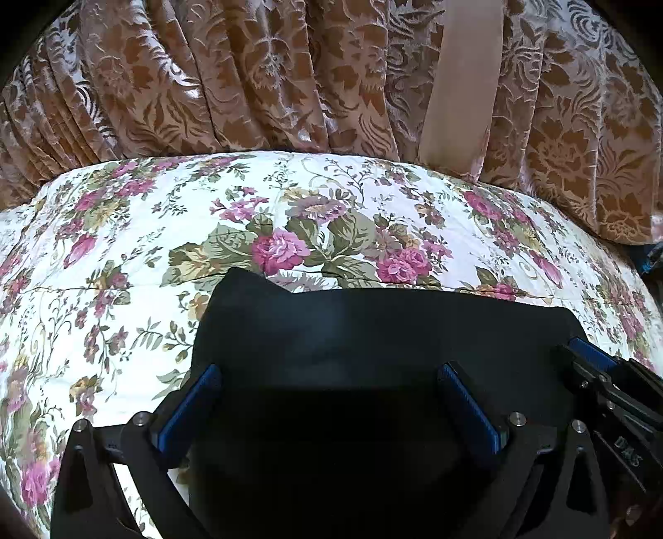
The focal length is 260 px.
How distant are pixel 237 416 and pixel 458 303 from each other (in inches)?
6.12

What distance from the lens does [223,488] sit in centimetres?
8.0

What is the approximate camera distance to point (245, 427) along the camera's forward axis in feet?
0.331

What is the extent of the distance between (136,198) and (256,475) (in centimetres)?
33.3

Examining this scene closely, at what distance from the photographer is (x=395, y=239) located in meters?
0.228

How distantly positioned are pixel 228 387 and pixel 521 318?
0.692 ft

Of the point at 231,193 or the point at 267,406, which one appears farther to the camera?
the point at 231,193

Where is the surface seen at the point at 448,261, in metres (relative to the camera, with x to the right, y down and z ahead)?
(0.114, -0.025, 0.223)

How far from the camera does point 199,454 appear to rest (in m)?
0.089

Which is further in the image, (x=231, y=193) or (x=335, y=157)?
(x=335, y=157)

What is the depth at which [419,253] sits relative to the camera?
0.727 feet

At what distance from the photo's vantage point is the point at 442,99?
10.28 inches

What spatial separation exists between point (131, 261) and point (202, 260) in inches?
3.05

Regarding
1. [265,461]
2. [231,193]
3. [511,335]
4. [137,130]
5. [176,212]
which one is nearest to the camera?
[265,461]

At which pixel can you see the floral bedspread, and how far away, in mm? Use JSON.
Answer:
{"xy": [124, 257], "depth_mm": 179}

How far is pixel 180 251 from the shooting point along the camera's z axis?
18.9 cm

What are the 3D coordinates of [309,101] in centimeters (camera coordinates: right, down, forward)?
(-2.9, -28.0, 30.7)

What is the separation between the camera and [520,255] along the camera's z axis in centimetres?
25.6
